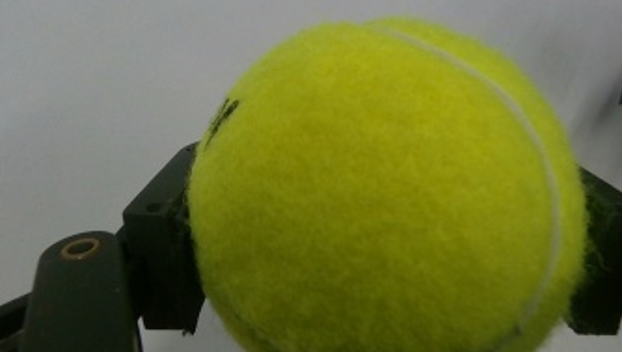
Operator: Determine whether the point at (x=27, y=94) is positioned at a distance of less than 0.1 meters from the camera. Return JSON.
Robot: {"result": false}
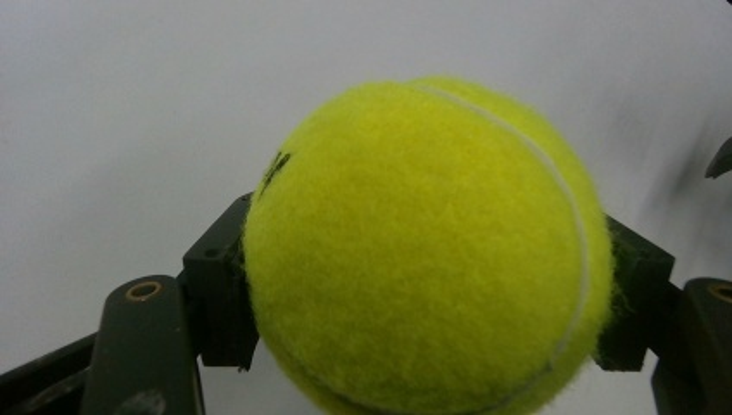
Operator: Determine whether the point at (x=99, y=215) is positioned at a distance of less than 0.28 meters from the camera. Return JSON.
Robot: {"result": true}
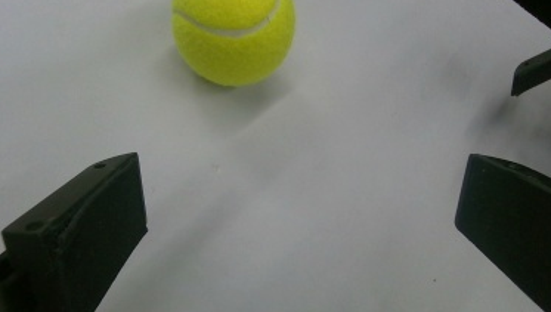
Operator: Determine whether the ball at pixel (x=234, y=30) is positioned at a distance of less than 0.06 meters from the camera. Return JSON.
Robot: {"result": false}
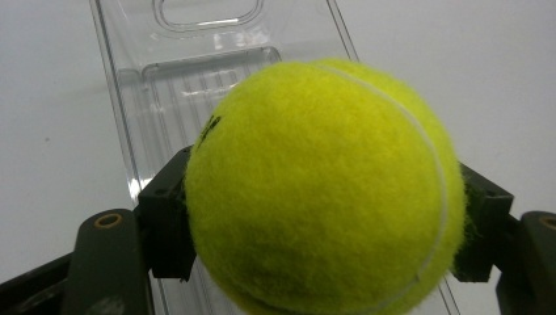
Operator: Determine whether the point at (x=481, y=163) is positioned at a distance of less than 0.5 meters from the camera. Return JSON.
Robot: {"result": true}
